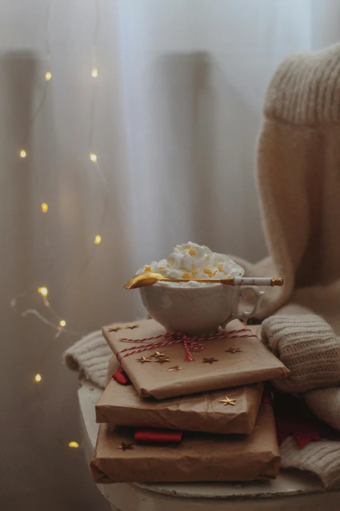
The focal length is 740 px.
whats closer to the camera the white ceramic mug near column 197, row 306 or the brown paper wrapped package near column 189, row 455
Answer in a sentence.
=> Pretty sure it's the brown paper wrapped package.
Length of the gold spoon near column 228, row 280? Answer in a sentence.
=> It comes to about 0.154 metres.
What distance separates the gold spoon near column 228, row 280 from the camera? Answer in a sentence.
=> It's 0.732 metres away.
